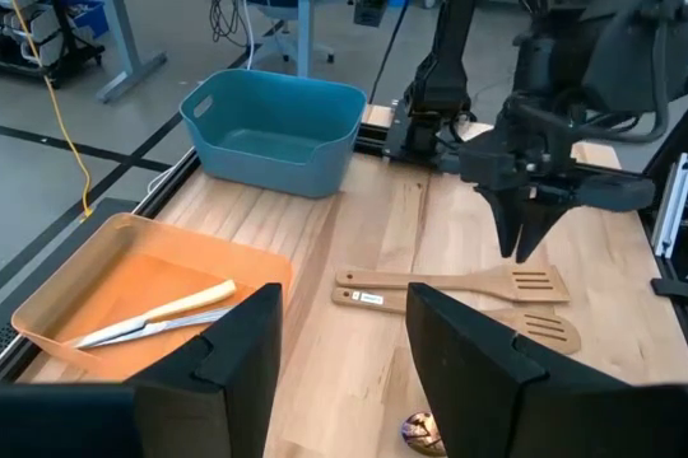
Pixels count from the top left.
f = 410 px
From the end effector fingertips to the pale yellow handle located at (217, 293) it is 0.42 m.
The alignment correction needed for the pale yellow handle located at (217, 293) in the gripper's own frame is 0.13 m to the left and 0.19 m down.
